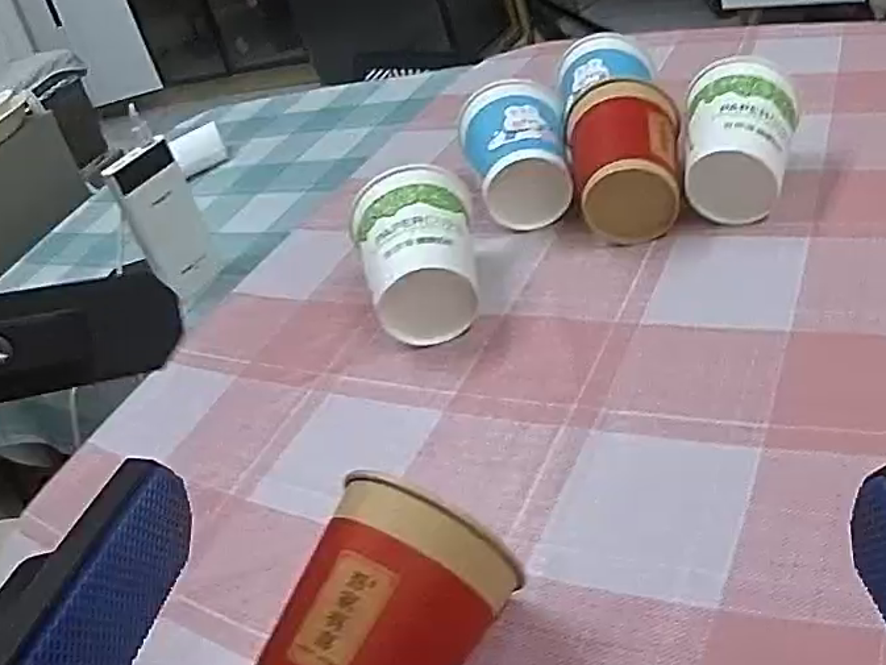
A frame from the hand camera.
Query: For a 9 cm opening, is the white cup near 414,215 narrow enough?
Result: yes
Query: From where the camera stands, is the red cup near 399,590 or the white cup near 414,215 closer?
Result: Pretty sure it's the red cup.
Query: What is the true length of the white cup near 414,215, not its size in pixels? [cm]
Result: 10.2 cm.
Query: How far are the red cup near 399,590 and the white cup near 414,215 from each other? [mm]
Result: It comes to 238 mm.
